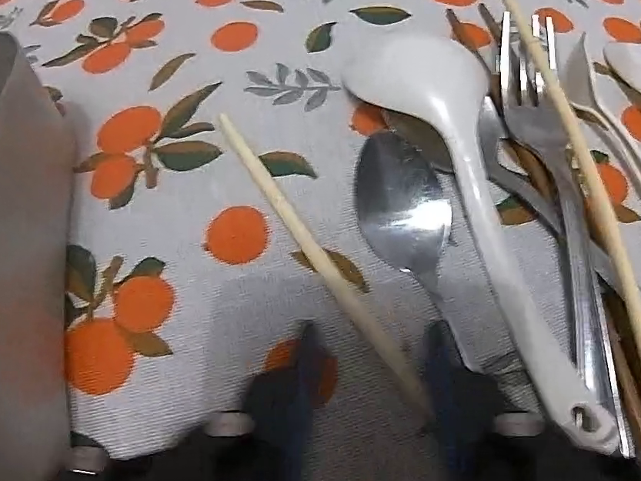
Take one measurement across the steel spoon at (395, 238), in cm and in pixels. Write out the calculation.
Actual size ≈ 2.6 cm
Edges: (366, 240), (448, 235)
Apparent size = √((448 − 366)² + (240 − 235)²) = 82 px
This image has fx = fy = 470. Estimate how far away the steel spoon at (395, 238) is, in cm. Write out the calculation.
Distance = focal length × actual size / apparent size = 470 × 2.6 / 82 = 14.9 cm
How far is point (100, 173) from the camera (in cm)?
15.6
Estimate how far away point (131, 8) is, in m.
0.21
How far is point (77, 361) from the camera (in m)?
0.12
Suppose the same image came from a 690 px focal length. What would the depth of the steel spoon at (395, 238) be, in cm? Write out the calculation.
Distance = focal length × actual size / apparent size = 690 × 2.6 / 82 = 21.9 cm
